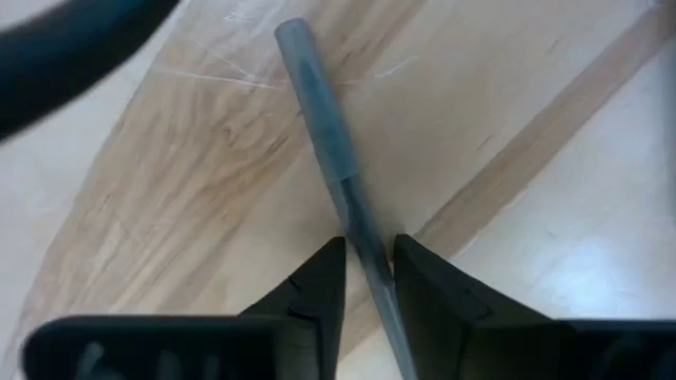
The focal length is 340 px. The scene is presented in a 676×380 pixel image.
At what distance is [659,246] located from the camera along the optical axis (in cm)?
8.6

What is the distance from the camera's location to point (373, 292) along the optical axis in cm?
9.8

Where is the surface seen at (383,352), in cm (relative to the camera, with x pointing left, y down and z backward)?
(-1.4, 5.0, -10.7)

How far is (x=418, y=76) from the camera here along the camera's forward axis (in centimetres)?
7.7

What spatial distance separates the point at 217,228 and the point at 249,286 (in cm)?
2.1

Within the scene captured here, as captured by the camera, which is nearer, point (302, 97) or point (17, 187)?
point (302, 97)

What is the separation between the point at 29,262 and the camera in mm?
113

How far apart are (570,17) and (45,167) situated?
14.1 centimetres

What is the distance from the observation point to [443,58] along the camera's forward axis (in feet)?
0.246

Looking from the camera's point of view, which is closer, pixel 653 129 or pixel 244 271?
pixel 653 129

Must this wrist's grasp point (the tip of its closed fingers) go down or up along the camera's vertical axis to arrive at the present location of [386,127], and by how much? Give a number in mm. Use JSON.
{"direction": "up", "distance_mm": 35}

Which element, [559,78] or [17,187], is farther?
[17,187]

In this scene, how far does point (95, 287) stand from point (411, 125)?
0.115m

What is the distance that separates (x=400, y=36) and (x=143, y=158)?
0.246 feet

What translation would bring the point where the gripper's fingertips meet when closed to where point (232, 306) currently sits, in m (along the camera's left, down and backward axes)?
(0.045, 0.017, 0.000)

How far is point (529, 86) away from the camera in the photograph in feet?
0.253

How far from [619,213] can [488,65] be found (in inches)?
1.97

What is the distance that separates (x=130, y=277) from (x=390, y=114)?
97 millimetres

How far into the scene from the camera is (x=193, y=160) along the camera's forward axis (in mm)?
93

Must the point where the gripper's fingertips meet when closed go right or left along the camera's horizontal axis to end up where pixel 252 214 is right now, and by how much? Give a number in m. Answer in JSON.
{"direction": "left", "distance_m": 0.035}

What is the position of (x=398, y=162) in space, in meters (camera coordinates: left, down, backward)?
(-0.014, -0.008, -0.084)

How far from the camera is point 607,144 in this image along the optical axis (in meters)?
0.080

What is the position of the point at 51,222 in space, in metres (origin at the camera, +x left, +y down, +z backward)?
(0.090, 0.009, -0.106)

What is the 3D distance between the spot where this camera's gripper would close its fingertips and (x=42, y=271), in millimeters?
110

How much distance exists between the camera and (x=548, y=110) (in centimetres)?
7.9
